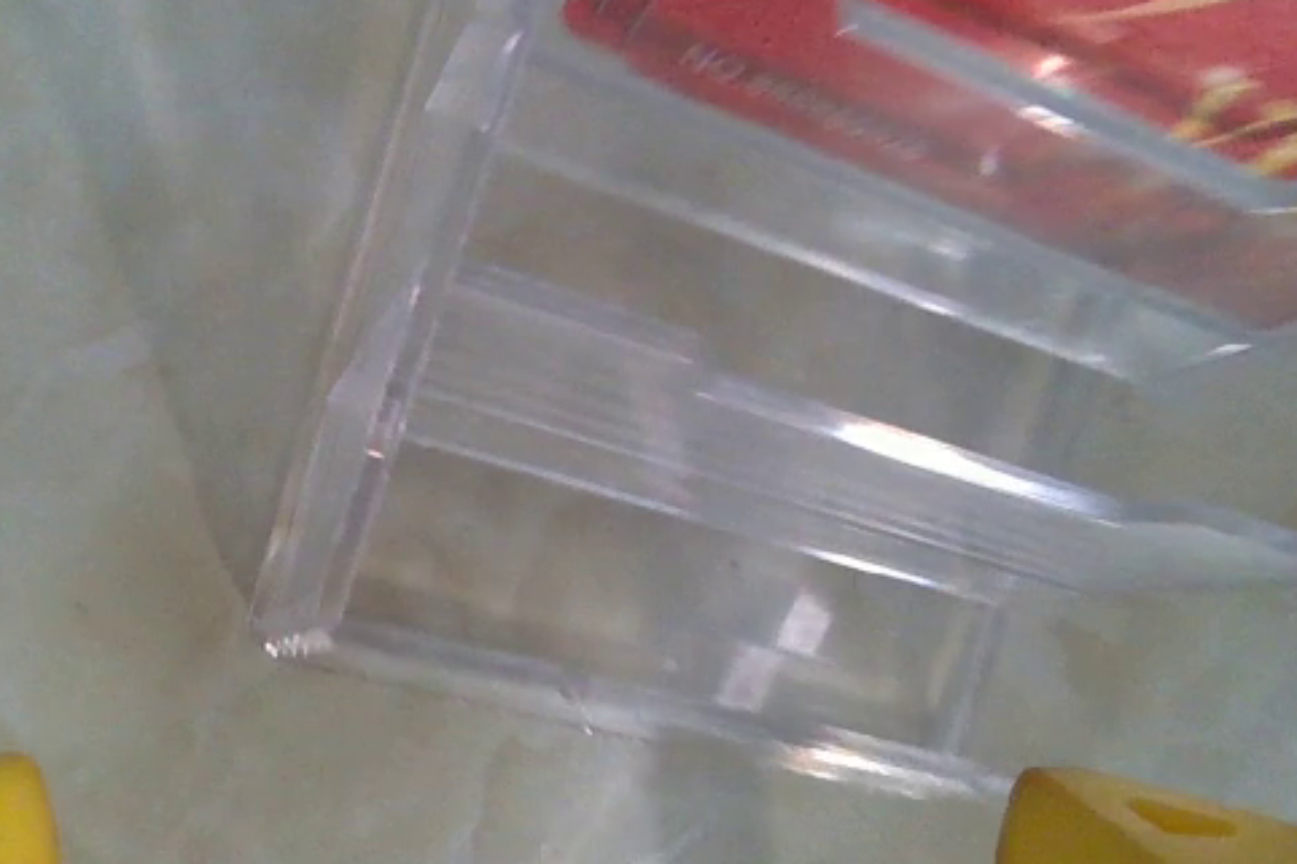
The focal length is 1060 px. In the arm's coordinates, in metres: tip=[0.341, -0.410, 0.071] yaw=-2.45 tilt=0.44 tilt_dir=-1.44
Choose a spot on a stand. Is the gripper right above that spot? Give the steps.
Stand: pixel (698, 507)
Where the gripper would land: (437, 658)
Gap right in the image ≈ 0.036 m
Gap up in the image ≈ 0.020 m
Image right, in the arm's axes = (cos(yaw), sin(yaw)) = (cos(-2.45), sin(-2.45)) = (-0.770, -0.638)
Image up, in the arm's axes = (-sin(yaw), cos(yaw)) = (0.638, -0.770)
Move = gap right × image right + gap up × image up = 0.036 × (-0.770, -0.638) + 0.020 × (0.638, -0.770) = (-0.015, -0.038) m
New position = tip + move = (0.341, -0.410) + (-0.015, -0.038) = (0.326, -0.448) m
Length of the move = √((-0.015)² + (-0.038)²) = 0.041 m
Lined up (within 0.02 m)? 0.041 ≥ 0.02, so no
